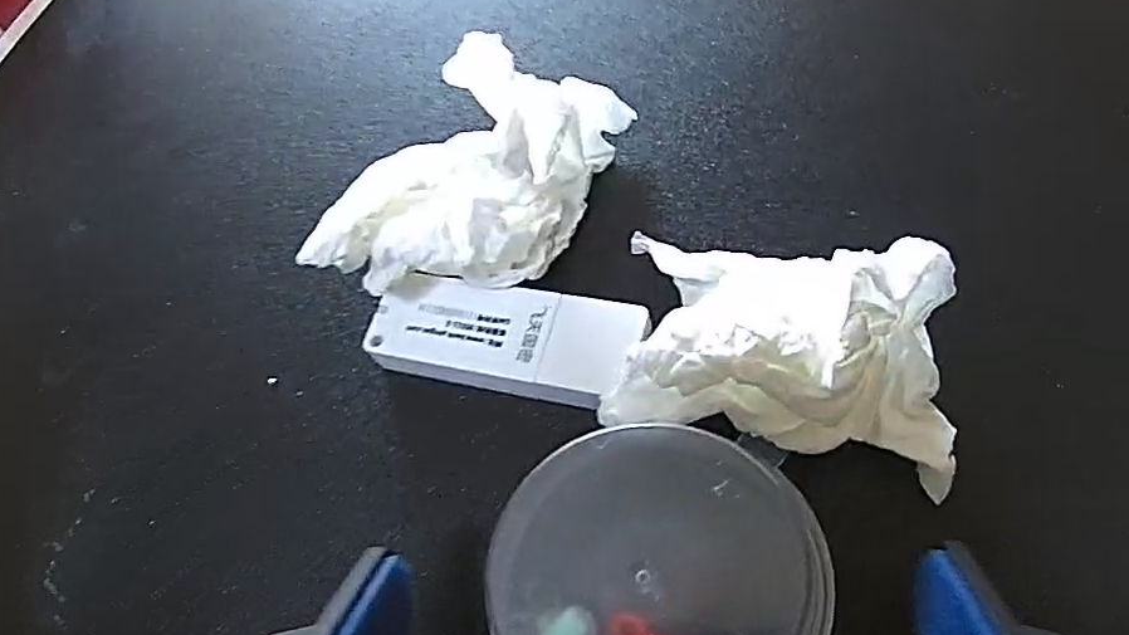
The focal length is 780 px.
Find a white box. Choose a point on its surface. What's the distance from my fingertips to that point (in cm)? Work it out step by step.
Where the fingertips would meet: at (663, 573), depth ~ 12.9 cm
White box: at (516, 341), depth ~ 14.7 cm
Ahead = object depth - fingertip depth = 14.7 - 12.9 = 1.8 cm
Right of the fingertips ~ -2.8 cm
Down from the fingertips ~ -4.0 cm
Straight-line distance = sqrt(ahead**2 + right**2 + down**2) = sqrt(1.8**2 + (-2.8)**2 + (-4.0)**2) = 5.2 cm
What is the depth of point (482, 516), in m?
0.14
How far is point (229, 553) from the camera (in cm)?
14.5
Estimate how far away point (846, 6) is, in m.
0.19
